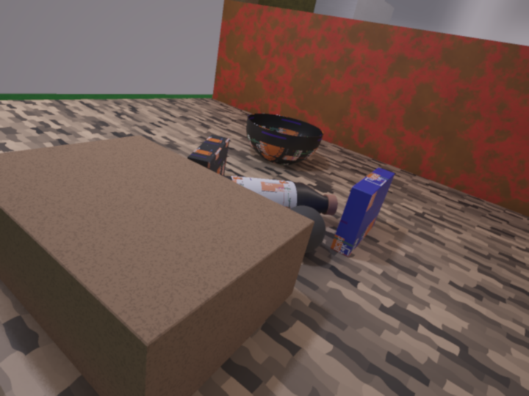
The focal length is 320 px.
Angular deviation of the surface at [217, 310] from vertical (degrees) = 0°
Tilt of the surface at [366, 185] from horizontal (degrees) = 0°
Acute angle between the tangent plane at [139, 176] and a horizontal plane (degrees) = 0°
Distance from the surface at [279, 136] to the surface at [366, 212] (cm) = 26.8 centimetres
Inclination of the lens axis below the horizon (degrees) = 26°
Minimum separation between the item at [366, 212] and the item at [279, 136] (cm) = 17.4 centimetres
